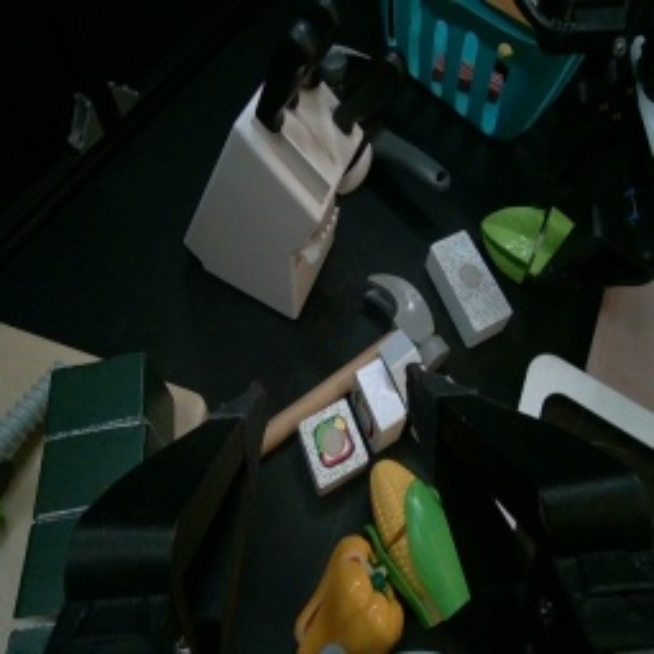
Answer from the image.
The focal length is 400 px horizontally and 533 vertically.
**Question:** how far past pixel column 6, row 438 is the yellow-green toy near column 387, row 568, depth-wise
Answer in cm. It may not be in the frame, in which case answer "NOT_FOUND".
**Answer:** 7.6cm, approximately.

**Question:** Measure the straight-line distance from pixel column 404, row 328 to pixel column 57, row 177. Answer in cm.
**Answer:** 34.0cm or so.

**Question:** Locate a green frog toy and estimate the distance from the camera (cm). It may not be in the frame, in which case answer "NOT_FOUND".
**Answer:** NOT_FOUND

**Question:** Is pixel column 379, row 218 at a shallower depth than pixel column 624, row 392?
**Answer:** no

